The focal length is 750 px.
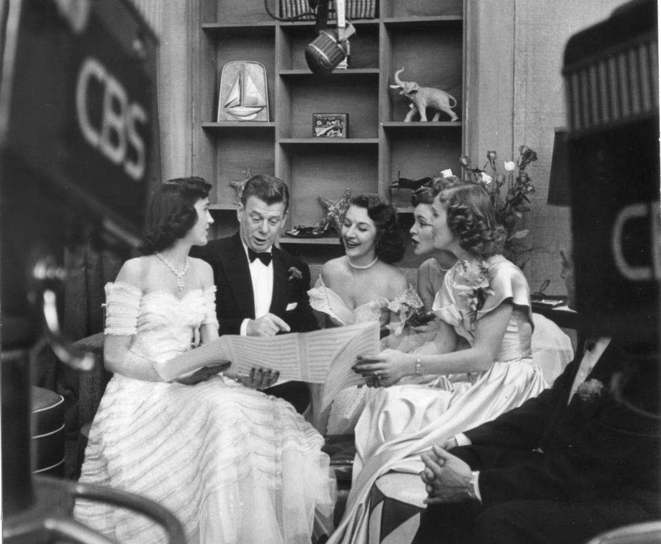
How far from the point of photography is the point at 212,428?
6.57 feet

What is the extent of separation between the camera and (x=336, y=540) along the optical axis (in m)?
1.88

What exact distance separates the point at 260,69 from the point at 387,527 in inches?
47.0

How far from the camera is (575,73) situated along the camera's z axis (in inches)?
70.0

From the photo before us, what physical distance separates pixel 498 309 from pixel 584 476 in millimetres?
444

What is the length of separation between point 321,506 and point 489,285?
725 mm

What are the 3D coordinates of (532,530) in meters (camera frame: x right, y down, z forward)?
(0.47, 0.60, 1.73)

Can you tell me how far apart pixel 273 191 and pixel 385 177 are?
308 mm

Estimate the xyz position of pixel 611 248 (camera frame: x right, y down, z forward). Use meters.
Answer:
(0.64, -0.05, 1.71)

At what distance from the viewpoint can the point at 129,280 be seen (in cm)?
188

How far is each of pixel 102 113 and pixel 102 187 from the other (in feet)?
0.57

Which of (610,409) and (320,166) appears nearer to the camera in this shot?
(610,409)

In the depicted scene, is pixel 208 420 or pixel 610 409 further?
pixel 208 420

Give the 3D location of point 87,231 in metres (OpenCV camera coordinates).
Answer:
(-0.58, -0.10, 1.78)

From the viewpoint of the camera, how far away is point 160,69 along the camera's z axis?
73.9 inches

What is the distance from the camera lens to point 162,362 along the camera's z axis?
1.93 metres

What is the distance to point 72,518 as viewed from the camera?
5.53 ft

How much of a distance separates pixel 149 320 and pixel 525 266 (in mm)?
961

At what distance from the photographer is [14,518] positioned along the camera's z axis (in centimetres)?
164

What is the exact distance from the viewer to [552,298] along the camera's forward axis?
1.82 m
